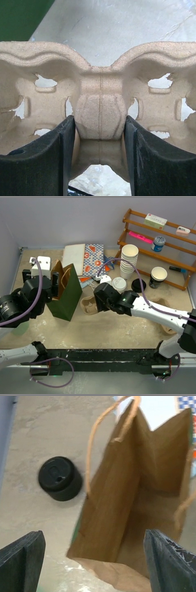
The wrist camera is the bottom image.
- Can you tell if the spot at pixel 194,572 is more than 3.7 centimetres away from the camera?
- Yes.
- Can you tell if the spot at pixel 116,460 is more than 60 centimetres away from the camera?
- No.
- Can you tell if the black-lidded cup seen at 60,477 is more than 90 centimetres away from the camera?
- No.
